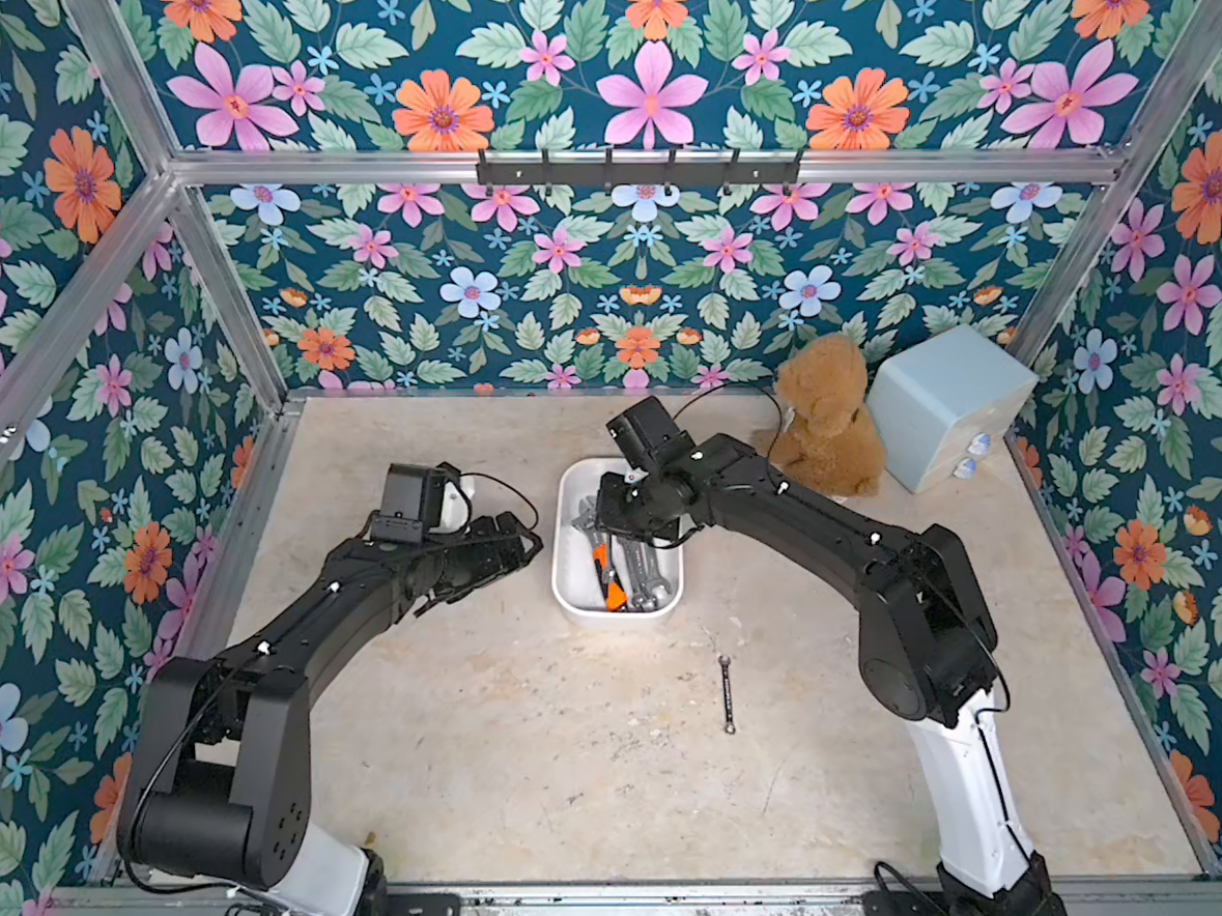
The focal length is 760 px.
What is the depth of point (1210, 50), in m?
0.82
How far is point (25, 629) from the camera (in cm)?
75.7
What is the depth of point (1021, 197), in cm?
100.2
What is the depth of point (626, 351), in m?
1.22
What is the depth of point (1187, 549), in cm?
88.8
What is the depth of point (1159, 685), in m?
0.93
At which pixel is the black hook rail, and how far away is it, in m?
(607, 172), 0.945 m
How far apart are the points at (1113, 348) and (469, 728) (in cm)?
96.1
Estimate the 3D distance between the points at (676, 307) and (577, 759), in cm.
65.3
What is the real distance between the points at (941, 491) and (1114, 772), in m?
0.40
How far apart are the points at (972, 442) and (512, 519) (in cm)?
66.2
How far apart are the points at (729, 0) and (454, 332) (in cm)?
59.3
